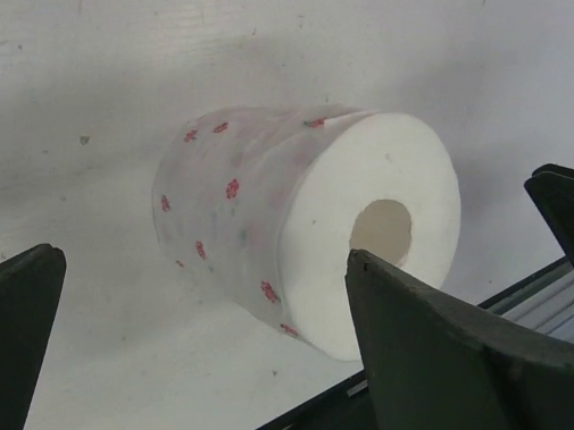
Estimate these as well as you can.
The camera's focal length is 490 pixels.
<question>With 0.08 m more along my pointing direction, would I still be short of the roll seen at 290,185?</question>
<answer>no</answer>
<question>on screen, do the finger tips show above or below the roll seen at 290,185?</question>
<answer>below</answer>
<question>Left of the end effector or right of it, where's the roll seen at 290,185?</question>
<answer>right</answer>
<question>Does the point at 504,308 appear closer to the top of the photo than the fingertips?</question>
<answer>no</answer>
